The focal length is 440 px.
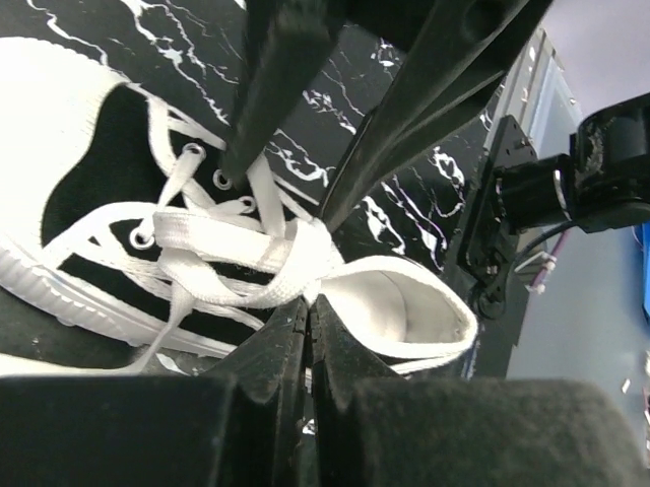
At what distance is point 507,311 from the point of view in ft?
1.346

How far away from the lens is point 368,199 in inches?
12.21

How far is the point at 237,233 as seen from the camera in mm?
133

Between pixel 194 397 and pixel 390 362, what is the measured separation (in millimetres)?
176

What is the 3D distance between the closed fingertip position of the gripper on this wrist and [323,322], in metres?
0.038

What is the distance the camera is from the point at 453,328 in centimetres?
21.9

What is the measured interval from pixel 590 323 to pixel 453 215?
0.990ft

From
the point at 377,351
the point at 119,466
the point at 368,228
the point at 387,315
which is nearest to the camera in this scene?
the point at 119,466

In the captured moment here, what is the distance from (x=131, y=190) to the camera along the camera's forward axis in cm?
16.2

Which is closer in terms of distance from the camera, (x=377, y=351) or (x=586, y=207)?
(x=377, y=351)

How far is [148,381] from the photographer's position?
3.3cm

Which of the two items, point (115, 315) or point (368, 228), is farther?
point (368, 228)

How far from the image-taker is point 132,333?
0.174 meters

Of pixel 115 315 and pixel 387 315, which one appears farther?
pixel 387 315

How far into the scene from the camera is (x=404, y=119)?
119mm

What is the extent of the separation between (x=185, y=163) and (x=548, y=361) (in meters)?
0.433

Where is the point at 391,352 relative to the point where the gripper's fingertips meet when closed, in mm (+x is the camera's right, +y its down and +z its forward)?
(35, 29, 44)

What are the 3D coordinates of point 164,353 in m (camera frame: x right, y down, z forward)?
(-0.075, 0.051, 0.201)

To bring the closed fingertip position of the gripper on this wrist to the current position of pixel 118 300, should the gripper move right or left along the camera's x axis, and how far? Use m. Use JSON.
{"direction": "left", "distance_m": 0.070}

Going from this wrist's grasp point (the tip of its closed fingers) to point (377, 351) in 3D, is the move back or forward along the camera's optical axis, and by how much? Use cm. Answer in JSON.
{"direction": "forward", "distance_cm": 4.3}

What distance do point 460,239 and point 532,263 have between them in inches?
5.10

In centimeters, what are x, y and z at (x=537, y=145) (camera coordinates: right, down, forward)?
(24.9, -11.5, 51.8)

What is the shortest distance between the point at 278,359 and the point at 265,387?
0.016 metres

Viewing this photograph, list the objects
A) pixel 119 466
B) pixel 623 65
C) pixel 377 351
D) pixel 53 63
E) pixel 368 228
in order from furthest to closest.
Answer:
pixel 623 65 → pixel 368 228 → pixel 377 351 → pixel 53 63 → pixel 119 466

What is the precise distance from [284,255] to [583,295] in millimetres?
527

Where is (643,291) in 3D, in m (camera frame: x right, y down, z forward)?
(0.495, 0.075, 0.687)

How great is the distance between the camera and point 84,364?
0.179 metres
